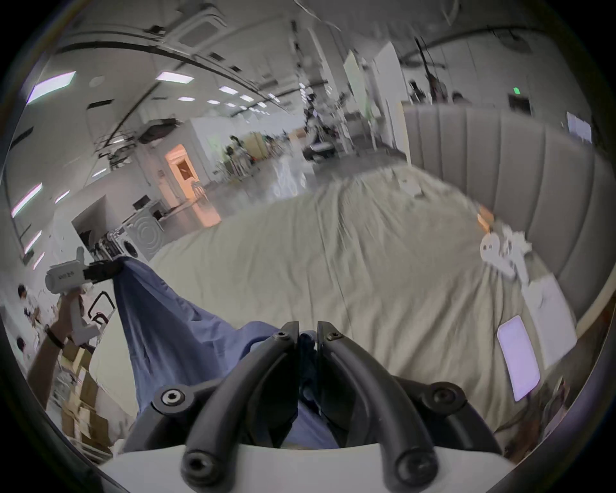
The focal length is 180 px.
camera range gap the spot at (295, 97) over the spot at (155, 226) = 3.4 meters
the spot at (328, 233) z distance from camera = 0.6 meters
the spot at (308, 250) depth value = 0.6 meters
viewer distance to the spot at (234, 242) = 0.8 meters
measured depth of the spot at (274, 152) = 6.6 meters
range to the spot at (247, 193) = 3.6 meters
